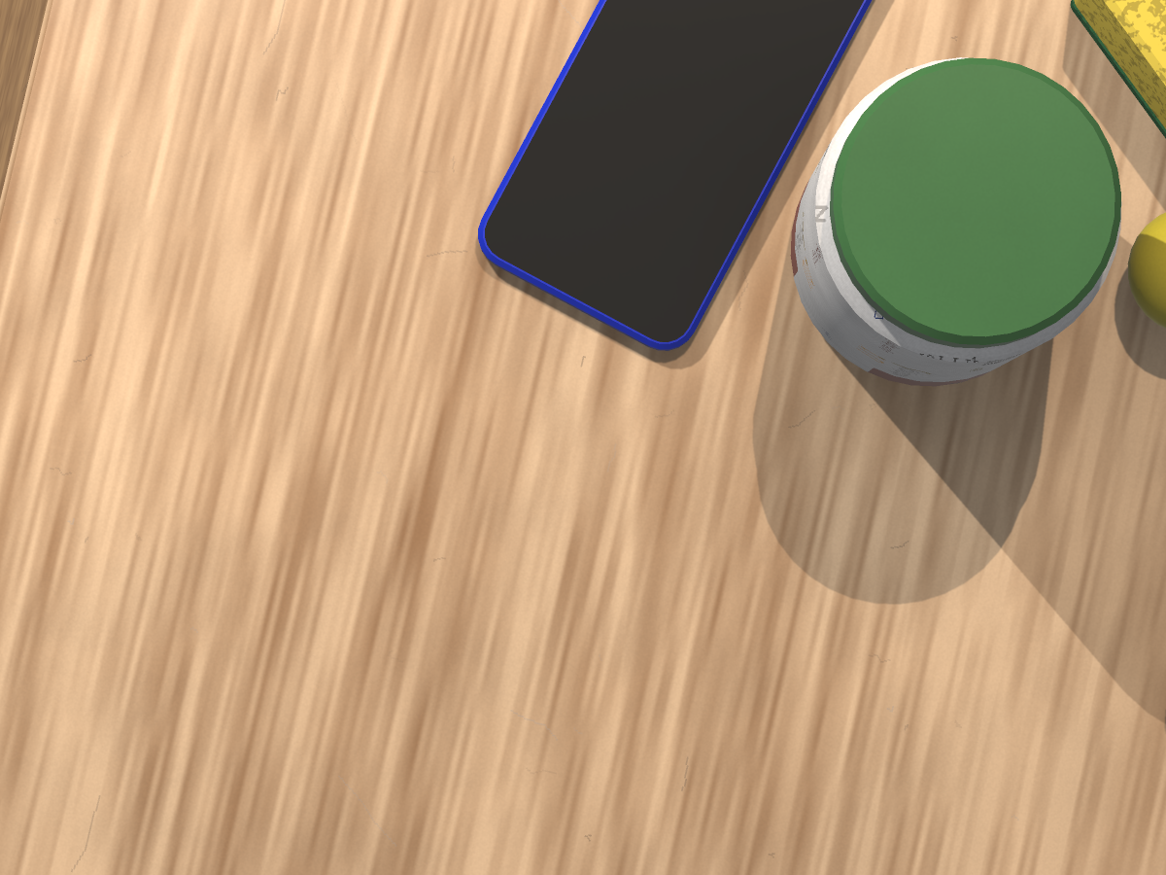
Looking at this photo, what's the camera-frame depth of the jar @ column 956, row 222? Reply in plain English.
In camera coordinates, the jar @ column 956, row 222 has a depth of 79.0 cm.
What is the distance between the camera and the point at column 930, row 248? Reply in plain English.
The distance from the camera to the point at column 930, row 248 is 78.9 cm.
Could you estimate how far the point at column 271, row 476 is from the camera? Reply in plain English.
The z-distance from the camera to the point at column 271, row 476 is 90.6 cm.
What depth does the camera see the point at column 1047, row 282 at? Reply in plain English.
The distance between the lens and the point at column 1047, row 282 is 78.9 cm.
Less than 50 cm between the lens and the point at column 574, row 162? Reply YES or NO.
NO
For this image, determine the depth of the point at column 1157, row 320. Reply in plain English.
The z-distance from the camera to the point at column 1157, row 320 is 88.7 cm.
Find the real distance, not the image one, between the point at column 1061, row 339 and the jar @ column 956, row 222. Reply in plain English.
The vector from the point at column 1061, row 339 to the jar @ column 956, row 222 has a length of 13.0 cm.
